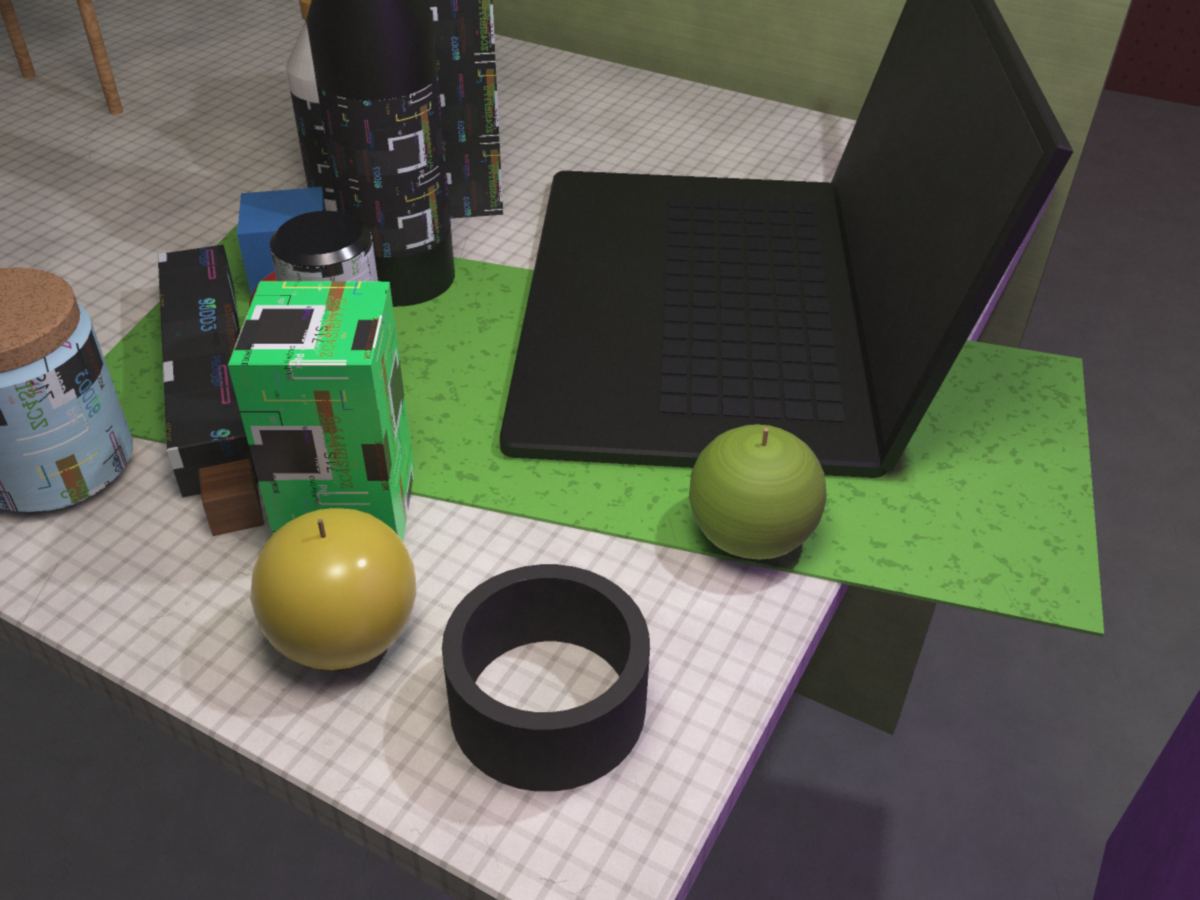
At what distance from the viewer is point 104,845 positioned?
139.7cm

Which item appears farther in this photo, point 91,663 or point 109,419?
point 109,419

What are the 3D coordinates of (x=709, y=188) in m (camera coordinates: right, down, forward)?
(0.086, -0.206, 0.882)

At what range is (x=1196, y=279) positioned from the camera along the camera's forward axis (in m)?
2.391

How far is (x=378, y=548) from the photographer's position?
1.711ft

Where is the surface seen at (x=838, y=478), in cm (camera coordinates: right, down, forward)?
(13.9, 1.7, 65.3)

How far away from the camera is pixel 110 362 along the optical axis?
28.58 inches

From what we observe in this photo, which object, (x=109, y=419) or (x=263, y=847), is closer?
(x=109, y=419)

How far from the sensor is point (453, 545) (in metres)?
0.613

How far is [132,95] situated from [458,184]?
1.268 ft

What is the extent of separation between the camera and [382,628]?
519 mm

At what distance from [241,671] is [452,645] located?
121 mm

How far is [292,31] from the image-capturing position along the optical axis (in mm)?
1145

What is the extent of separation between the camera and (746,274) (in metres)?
0.791

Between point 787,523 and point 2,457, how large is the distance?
1.347ft

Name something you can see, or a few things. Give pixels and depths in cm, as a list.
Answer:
- block (230,497): 60.1 cm

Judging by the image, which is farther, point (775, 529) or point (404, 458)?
point (404, 458)

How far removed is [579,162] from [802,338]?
30.8 cm
